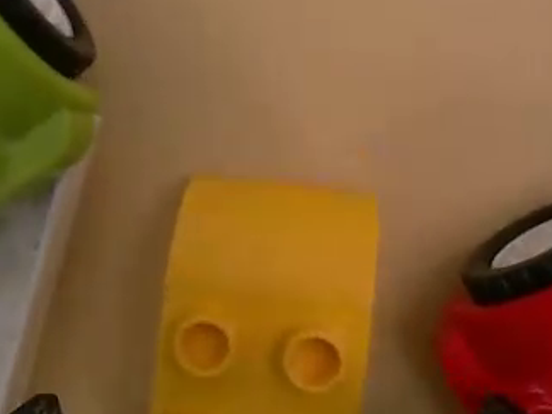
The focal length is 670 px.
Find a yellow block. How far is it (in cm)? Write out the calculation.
Location: (270, 275)
Opposite edges: (159, 353), (363, 377)
Apparent span = sqrt((363 - 159)^2 + (377 - 353)^2) = 205 px
Actual span ≈ 3.1 cm
Distance from the camera = focal length * actual span / apparent span = 670 * 3.1 / 205 = 10.1 cm
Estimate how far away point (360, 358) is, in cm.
9.8
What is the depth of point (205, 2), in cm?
11.8
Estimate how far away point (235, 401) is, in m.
0.100
